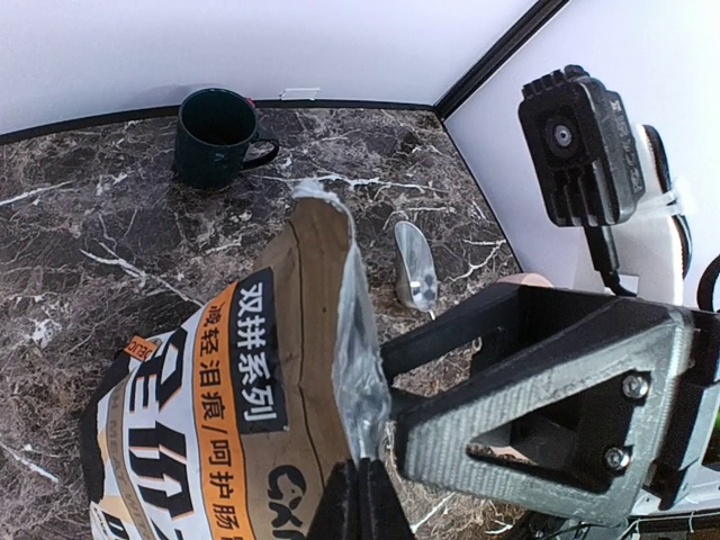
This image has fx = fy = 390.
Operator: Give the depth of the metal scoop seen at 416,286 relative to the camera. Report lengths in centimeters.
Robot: 46.4cm, roughly.
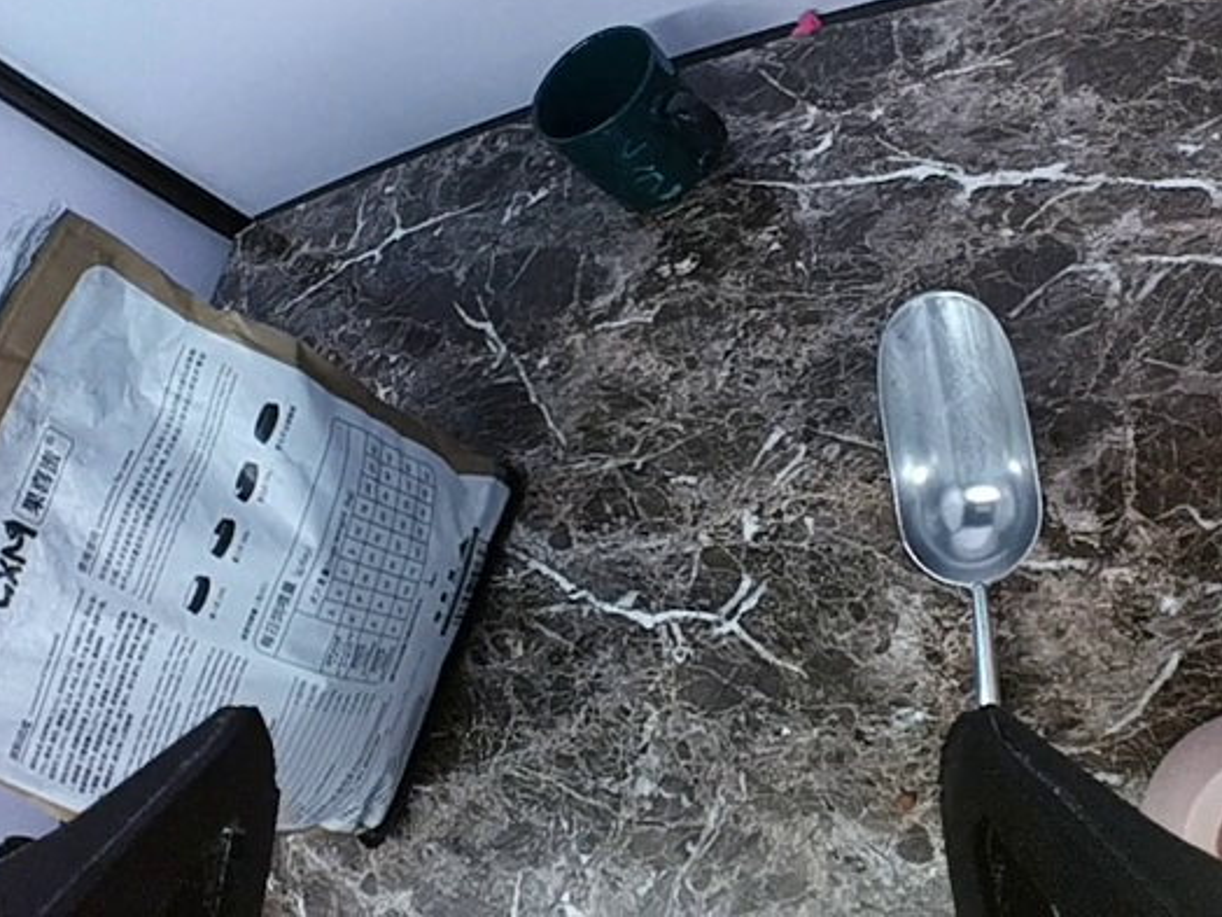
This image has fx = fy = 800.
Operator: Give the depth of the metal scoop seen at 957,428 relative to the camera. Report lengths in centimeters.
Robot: 28.4cm, roughly.
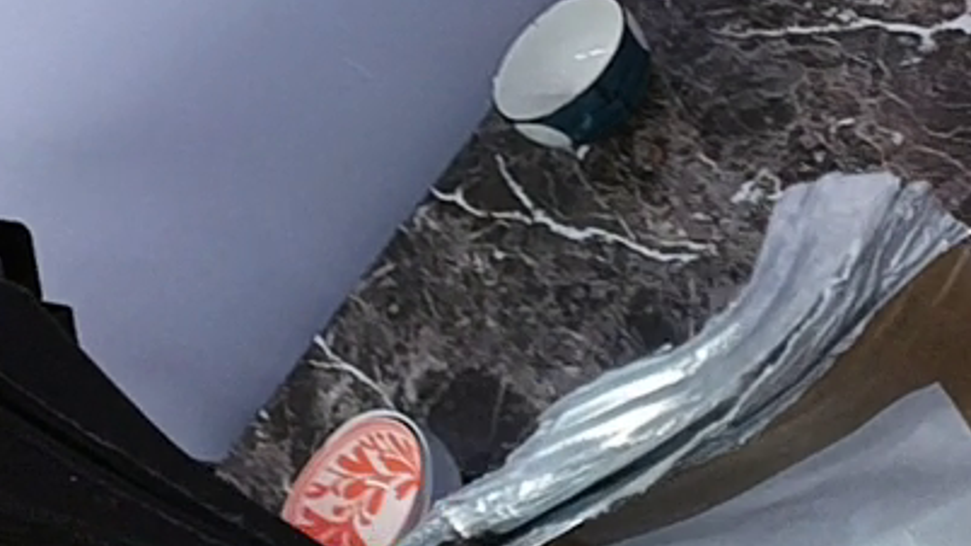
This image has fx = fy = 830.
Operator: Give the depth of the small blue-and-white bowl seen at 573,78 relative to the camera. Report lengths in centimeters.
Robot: 54.2cm, roughly.
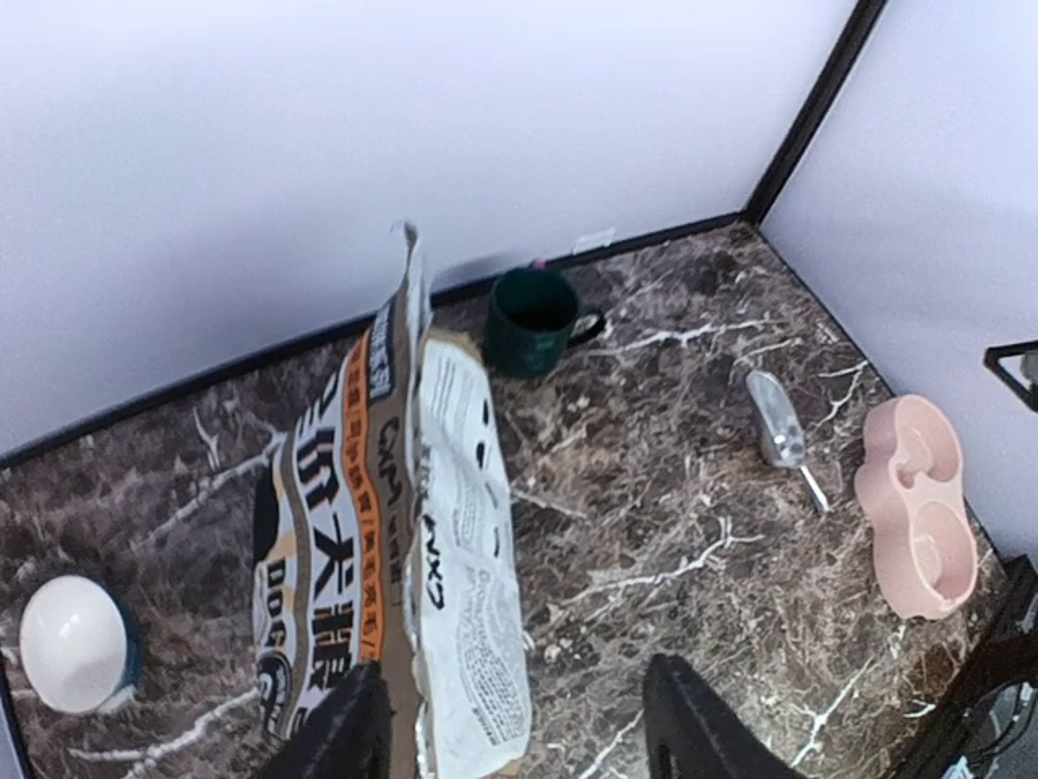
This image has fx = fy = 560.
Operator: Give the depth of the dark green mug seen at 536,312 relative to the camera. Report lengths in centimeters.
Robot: 58.8cm, roughly.
